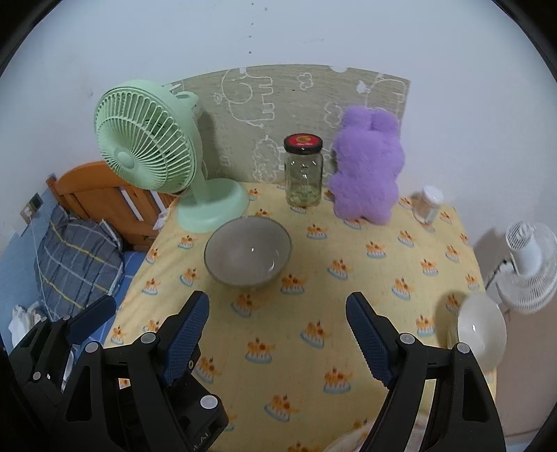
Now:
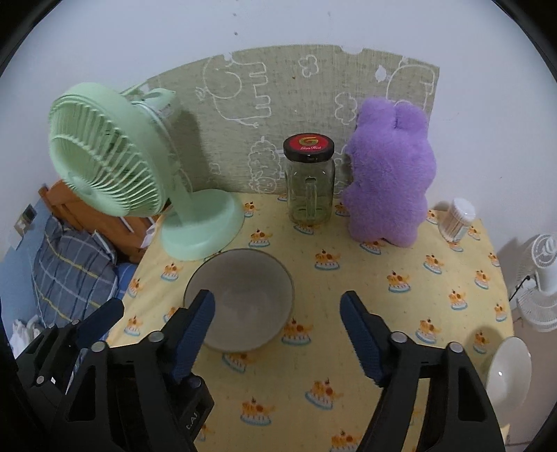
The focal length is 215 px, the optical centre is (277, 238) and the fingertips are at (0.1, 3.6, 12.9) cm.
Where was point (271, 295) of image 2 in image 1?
[273, 250]
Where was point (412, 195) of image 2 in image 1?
[383, 180]
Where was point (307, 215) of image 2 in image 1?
[301, 197]
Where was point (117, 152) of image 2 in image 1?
[166, 130]
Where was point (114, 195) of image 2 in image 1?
[156, 166]
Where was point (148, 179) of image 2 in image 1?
[185, 152]
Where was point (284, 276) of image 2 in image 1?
[284, 235]
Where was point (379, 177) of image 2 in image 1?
[358, 166]
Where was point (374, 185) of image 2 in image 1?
[353, 173]
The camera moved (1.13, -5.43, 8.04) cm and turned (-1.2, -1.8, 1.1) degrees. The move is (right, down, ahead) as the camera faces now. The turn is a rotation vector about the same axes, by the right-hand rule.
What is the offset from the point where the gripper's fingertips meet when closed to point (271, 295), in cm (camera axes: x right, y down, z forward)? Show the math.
Same point in image 1: (273, 250)
Lens distortion: small
With the camera's turn undone = (273, 250) rotated by (1.2, 1.8, -1.1) degrees = (280, 245)
Disparity in y = 245 - 295 = -50 px
Pixels from centre = 245 - 238 = 7 px
Depth = (focal length · move down - pixels from centre · move ahead) / disparity = (215 · (-5.43) - 7 · 8.04) / (-50) = (-1167.45 - 56.28) / (-50) = -1223.73 / (-50) = 24.5 cm
Right of the camera ≈ -0.6 cm
Down from the camera ≈ 6.7 cm
Offset = (right, down, depth) - fingertips = (-0.6, 6.7, 24.5) - (0.1, 3.6, 12.9) = (-0.7, 3.1, 11.6) cm
Between the fingers? no
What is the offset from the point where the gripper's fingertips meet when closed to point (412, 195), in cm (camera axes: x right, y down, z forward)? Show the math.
Same point in image 1: (383, 180)
Lens distortion: too large to triangulate
Depth by eye ≈ 24.7 cm
Right of the camera ≈ 18.4 cm
Down from the camera ≈ -5.8 cm
Offset = (right, down, depth) - fingertips = (18.4, -5.8, 24.7) - (0.1, 3.6, 12.9) = (18.3, -9.4, 11.8) cm
Between the fingers? no
